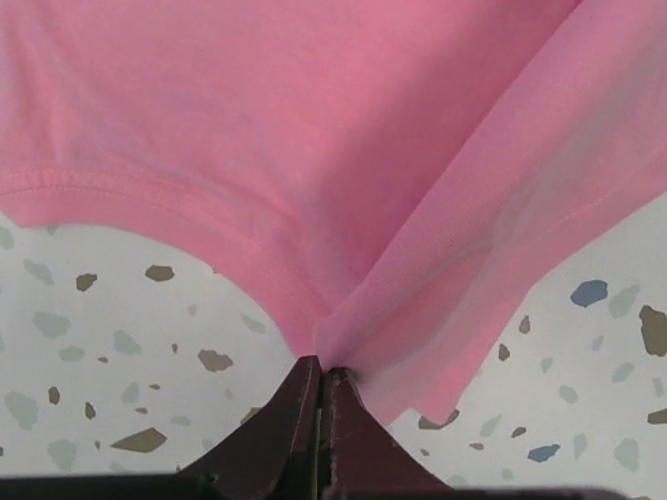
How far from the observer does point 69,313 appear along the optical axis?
0.865 feet

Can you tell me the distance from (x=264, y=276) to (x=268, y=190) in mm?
40

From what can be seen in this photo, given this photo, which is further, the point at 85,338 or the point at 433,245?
the point at 85,338

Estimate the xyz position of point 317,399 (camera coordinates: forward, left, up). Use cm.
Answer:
(10.9, 0.3, -3.1)

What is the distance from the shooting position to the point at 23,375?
278mm

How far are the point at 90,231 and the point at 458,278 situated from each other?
168 mm

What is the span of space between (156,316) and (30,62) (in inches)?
4.76

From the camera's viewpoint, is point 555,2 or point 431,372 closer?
point 555,2

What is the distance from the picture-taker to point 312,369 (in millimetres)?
130

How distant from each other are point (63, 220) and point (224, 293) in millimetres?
79

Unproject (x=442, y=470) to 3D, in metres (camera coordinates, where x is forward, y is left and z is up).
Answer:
(0.265, -0.056, -0.114)

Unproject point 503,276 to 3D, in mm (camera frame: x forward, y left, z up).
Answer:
(217, -70, -11)

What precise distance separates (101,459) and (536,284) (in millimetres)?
246

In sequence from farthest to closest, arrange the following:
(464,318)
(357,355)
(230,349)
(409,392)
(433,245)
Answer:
(230,349)
(409,392)
(464,318)
(433,245)
(357,355)

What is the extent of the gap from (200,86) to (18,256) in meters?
0.12

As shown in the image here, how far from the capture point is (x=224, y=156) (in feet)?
0.76

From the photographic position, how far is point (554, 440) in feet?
0.83

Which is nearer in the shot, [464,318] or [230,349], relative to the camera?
[464,318]

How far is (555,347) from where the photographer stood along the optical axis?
0.24m

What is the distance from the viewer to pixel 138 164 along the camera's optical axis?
0.24 meters

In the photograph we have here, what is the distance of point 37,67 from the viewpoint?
22.9cm

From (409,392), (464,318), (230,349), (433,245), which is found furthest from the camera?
(230,349)

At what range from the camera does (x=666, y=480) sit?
0.825ft
